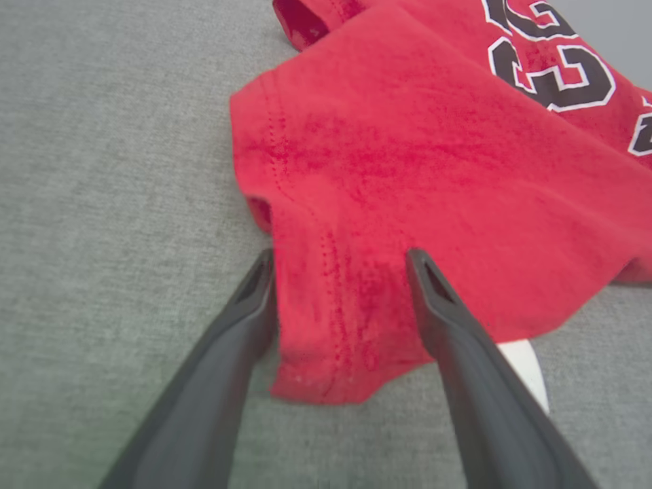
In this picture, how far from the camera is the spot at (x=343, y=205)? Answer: 12.0 centimeters.
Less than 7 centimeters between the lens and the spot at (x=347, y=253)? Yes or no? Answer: No.
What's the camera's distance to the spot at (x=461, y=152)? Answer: 14.0 centimeters.
